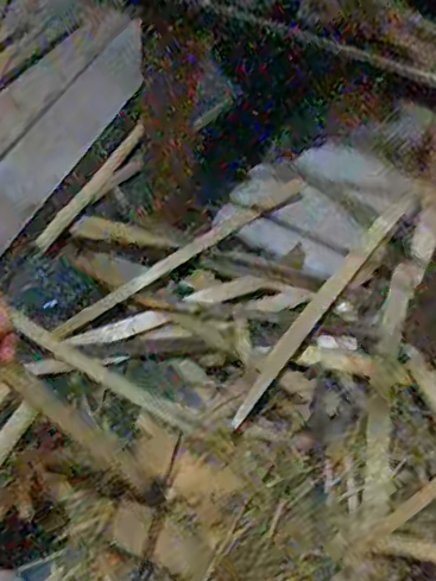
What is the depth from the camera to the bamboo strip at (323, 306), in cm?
71.8
